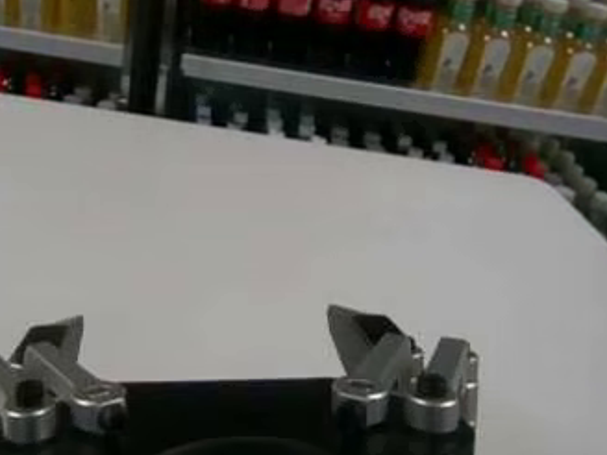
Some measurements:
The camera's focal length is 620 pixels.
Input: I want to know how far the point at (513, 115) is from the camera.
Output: 1169 mm
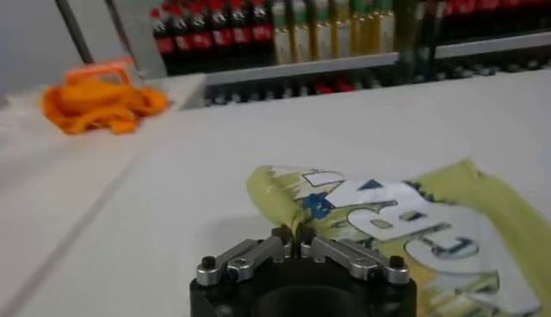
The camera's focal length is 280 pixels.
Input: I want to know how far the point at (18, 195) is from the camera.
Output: 415 mm
